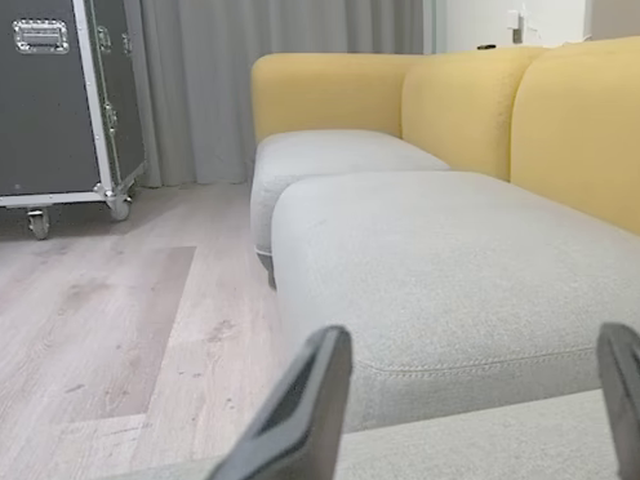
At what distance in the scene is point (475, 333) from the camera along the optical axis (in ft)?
2.00

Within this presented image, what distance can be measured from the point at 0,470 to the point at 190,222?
5.519ft

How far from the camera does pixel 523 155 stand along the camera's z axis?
5.119ft

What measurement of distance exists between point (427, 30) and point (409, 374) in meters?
3.19

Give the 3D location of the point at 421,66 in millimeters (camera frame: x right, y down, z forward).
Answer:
(398, -680, 2510)

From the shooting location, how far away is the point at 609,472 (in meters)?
0.32

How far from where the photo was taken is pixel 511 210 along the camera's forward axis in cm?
106.5

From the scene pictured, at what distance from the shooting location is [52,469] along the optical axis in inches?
42.17

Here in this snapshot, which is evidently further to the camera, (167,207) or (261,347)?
(167,207)

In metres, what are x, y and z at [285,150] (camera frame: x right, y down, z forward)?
(-0.101, -0.292, 2.190)

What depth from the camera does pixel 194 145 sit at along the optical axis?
3.56 metres

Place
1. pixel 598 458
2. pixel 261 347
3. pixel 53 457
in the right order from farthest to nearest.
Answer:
pixel 261 347 → pixel 53 457 → pixel 598 458

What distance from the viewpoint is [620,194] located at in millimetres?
1097

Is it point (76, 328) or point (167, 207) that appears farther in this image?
point (167, 207)

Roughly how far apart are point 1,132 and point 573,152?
195.0 centimetres

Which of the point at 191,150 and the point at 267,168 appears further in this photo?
the point at 191,150

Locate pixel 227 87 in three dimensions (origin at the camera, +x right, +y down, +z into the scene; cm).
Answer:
(-45.0, -78.2, 352.3)

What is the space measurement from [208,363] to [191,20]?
8.125 ft

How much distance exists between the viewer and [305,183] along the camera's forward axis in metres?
1.50

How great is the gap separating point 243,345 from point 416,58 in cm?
177.1

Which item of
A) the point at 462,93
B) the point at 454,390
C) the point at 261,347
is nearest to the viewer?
the point at 454,390

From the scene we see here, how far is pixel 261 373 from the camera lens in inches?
52.49

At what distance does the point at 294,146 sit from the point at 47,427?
1.27 metres
